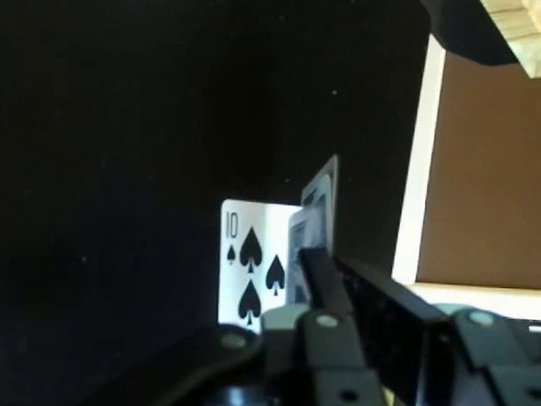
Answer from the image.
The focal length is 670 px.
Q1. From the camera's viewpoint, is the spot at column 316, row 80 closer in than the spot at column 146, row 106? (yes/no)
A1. no

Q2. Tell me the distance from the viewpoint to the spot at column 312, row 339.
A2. It's roughly 0.123 metres from the lens.

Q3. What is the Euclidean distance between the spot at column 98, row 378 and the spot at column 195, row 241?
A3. Straight line: 0.054 metres.

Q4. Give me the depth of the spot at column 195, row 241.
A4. The spot at column 195, row 241 sits about 0.213 metres away.

